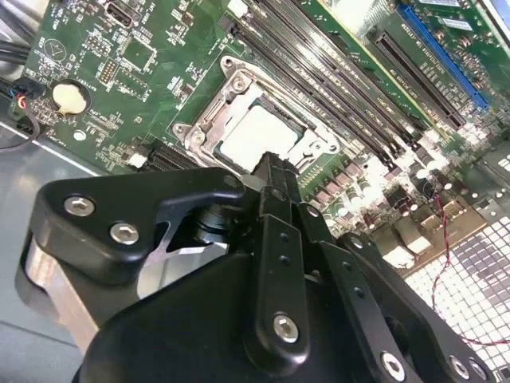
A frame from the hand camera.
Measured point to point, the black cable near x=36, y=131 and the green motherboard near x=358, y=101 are 21.1 cm apart.
